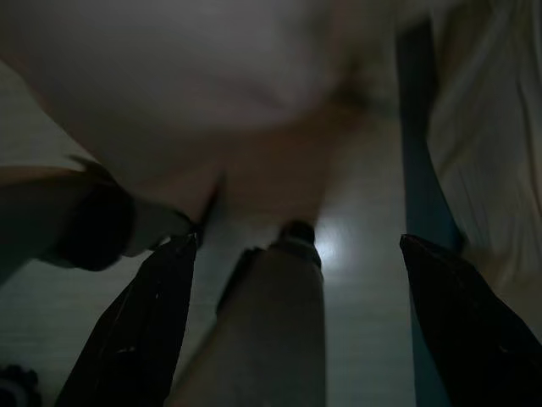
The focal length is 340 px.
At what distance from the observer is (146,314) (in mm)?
72

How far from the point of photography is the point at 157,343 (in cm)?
7.7

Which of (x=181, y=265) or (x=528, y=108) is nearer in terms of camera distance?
(x=181, y=265)

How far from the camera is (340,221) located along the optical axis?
62.7 centimetres

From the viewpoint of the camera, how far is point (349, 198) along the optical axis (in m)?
0.623

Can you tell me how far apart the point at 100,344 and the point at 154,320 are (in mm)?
11

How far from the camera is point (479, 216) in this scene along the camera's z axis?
36.8 cm

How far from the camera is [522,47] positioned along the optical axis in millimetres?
277

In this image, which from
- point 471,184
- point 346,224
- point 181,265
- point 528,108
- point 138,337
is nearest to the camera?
point 138,337

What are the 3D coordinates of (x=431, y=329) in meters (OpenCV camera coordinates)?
(0.042, 0.034, 0.090)

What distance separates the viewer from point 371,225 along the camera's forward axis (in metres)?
0.619

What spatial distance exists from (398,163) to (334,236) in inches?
6.80

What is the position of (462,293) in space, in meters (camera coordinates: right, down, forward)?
(0.043, 0.021, 0.076)

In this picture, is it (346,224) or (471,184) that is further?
(346,224)

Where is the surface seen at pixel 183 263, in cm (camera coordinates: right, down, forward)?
(-2.5, 1.8, 9.9)

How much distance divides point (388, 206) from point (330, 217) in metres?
0.103

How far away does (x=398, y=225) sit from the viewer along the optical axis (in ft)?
1.984

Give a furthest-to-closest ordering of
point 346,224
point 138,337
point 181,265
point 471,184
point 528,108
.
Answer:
point 346,224 > point 471,184 > point 528,108 > point 181,265 > point 138,337

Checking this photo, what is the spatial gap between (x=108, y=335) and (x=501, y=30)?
368mm

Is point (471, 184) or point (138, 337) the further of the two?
point (471, 184)

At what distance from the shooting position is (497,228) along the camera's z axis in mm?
335

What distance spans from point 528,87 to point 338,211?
0.379m
